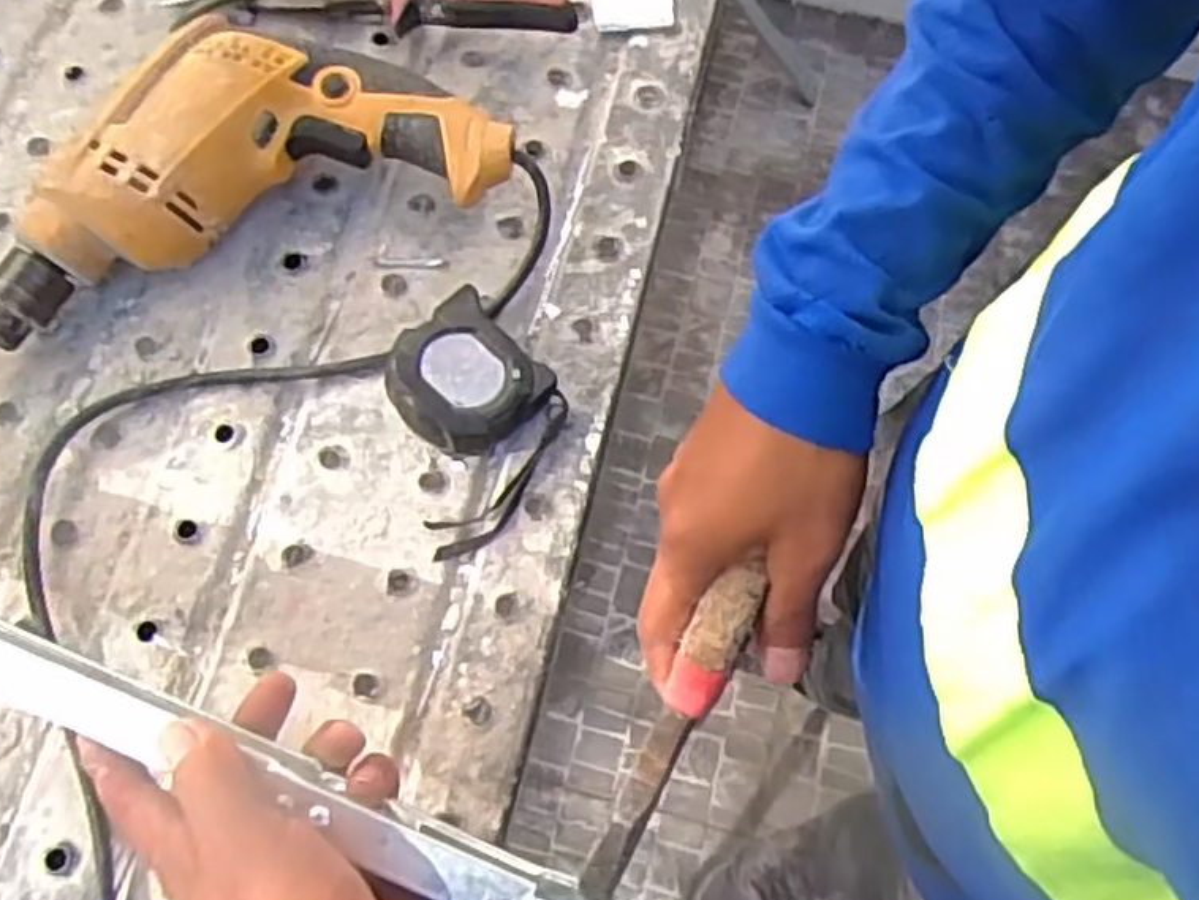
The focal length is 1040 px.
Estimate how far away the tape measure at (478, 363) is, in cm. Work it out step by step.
Opposite edges: (404, 330), (506, 439)
Physical span: about 7.2 cm
Span in pixels = sqrt((506 - 404)^2 + (439 - 330)^2) = 149 px
Distance from the camera = focal length * physical span / span in pixels = 1040 * 7.2 / 149 = 50.3 cm
